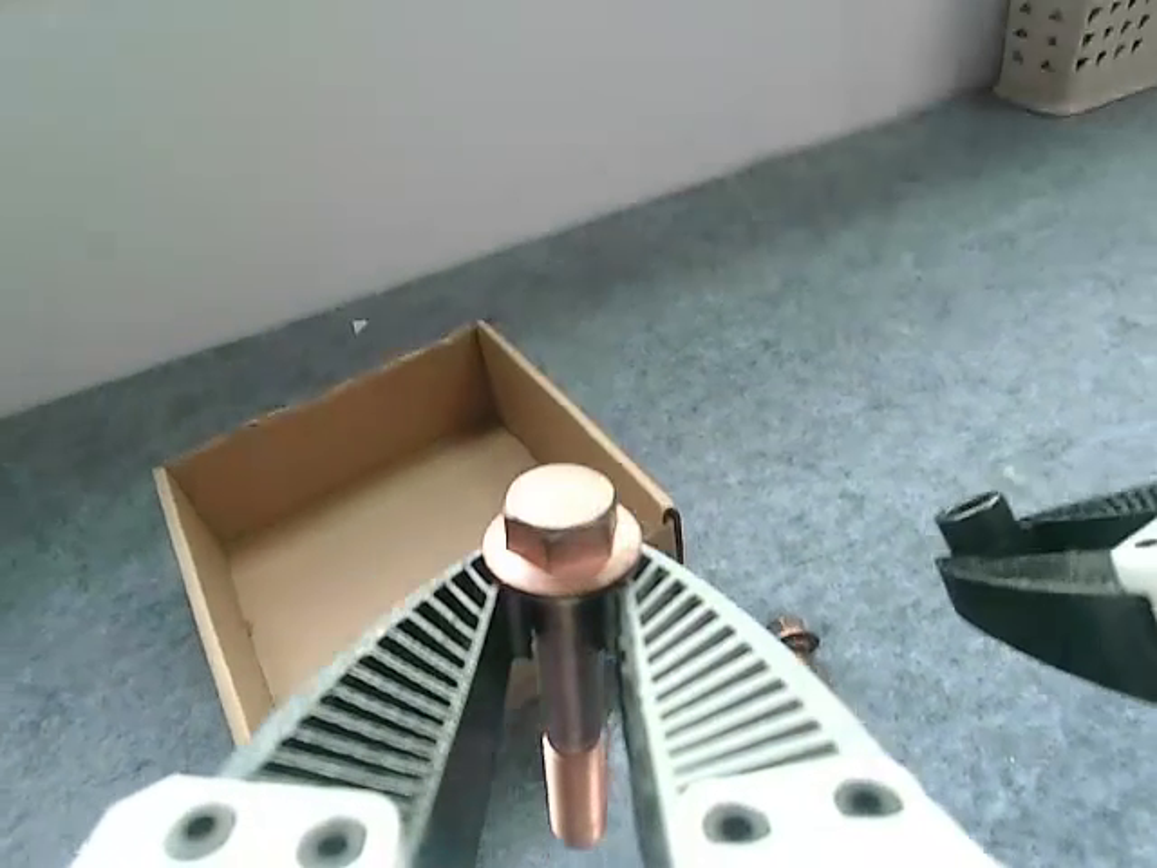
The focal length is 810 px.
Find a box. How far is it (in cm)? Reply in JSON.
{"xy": [315, 514], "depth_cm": 36.7}
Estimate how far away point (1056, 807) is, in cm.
24.1
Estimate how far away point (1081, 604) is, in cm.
16.8
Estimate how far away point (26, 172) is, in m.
0.39
